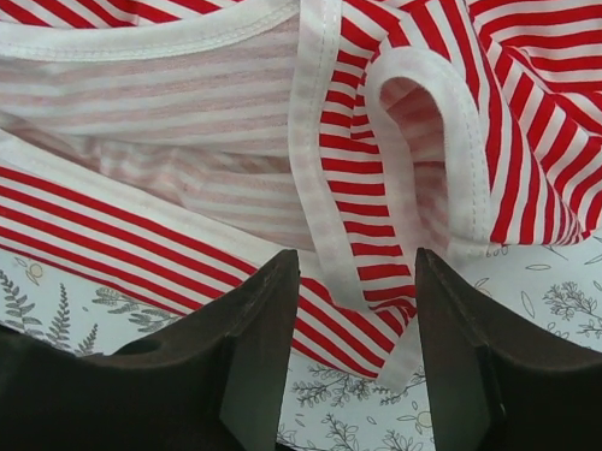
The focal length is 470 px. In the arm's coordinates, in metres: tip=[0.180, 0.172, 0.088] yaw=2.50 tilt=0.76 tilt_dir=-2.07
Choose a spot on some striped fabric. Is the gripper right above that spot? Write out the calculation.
Striped fabric: pixel (353, 85)
Spot straight below the gripper: (364, 245)
Error right in the picture ~ -0.004 m
Error up in the picture ~ 0.056 m
Picture right, in the arm's axes = (cos(yaw), sin(yaw)) = (cos(2.50), sin(2.50)) = (-0.801, 0.598)
Picture up, in the arm's axes = (-sin(yaw), cos(yaw)) = (-0.598, -0.801)
Move = error right * picture right + error up * picture up = -0.004 * (-0.801, 0.598) + 0.056 * (-0.598, -0.801) = (-0.030, -0.047) m
Goal = tip + move = (0.180, 0.172) + (-0.030, -0.047) = (0.150, 0.125) m
Distance to move = sqrt((-0.030)**2 + (-0.047)**2) = 0.056 m
Lined up (within 0.02 m)? 0.056 >= 0.02, so no
